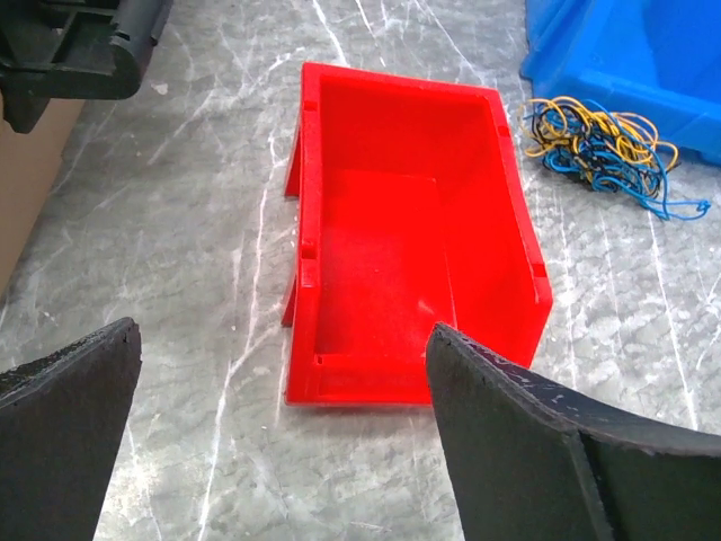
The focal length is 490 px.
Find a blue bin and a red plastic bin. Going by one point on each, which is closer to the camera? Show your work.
Blue bin: at (674, 61), depth ≈ 43.8 cm
Red plastic bin: at (418, 248), depth ≈ 32.0 cm
Comparison: 32.0 < 43.8
Closer: red plastic bin
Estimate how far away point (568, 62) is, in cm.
34.6
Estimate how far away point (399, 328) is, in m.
0.293
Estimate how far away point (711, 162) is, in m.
0.414
